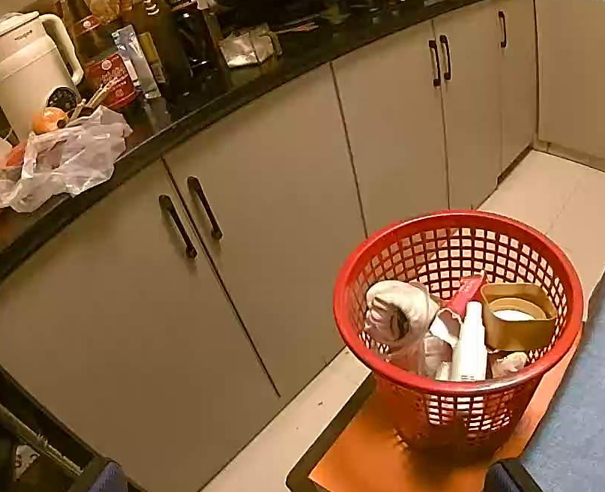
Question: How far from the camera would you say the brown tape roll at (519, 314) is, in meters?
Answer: 0.379

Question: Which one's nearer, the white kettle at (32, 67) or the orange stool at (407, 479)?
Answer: orange stool

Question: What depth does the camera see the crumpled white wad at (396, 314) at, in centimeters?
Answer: 38.9

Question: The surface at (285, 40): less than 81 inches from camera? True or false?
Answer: true

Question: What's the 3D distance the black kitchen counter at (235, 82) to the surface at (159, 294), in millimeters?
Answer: 378

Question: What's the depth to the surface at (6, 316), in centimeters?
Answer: 55.3

